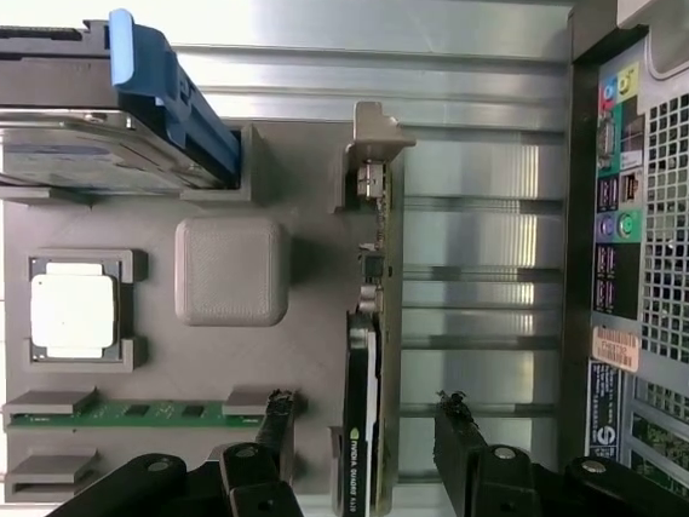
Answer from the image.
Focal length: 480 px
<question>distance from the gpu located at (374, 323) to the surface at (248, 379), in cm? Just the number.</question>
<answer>11</answer>
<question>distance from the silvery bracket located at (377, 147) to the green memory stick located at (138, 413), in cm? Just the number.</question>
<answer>19</answer>
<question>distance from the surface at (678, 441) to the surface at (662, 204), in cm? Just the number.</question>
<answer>11</answer>
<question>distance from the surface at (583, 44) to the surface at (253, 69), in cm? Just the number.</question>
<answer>17</answer>
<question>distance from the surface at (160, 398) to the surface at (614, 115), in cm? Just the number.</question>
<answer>28</answer>
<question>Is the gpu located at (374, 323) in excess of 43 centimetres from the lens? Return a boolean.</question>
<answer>false</answer>
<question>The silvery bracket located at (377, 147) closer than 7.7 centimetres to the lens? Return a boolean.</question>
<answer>false</answer>
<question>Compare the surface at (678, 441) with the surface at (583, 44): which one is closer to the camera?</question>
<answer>surface at (678, 441)</answer>
